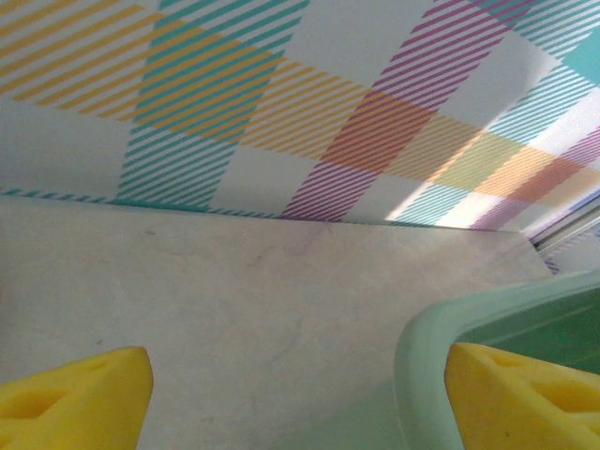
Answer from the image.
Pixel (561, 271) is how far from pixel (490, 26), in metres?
0.616
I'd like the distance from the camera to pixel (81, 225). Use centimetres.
29.3
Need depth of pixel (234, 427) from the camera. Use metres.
0.260
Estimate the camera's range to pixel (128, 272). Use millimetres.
289
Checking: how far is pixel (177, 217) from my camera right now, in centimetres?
34.2
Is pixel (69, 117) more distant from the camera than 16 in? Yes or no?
No.
